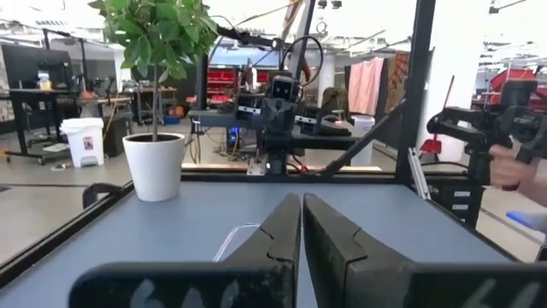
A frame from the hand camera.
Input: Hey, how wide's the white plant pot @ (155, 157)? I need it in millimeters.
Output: Roughly 104 millimeters.
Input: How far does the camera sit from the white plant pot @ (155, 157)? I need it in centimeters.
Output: 58.1 centimeters.
